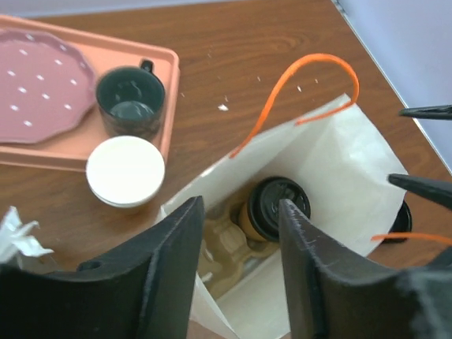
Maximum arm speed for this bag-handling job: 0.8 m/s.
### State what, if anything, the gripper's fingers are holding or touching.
The dark fingers reach over the white bag, but it isn't clear whether they are touching it.

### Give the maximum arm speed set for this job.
0.8 m/s

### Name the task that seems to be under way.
Packing or unpacking a bag

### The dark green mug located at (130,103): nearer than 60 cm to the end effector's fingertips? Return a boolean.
true

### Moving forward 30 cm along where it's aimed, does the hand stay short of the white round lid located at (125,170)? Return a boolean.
false

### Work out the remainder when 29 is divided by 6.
5

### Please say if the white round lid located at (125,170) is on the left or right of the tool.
left

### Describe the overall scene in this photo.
A white bag with orange handles sits open on a brown wooden table, with a black-topped item and a tan item inside it. Beside it are a pinkish tray with a dark green mug and a pink scalloped plate, plus a round white object. Dark gripper fingers reach in from the bottom of the view.

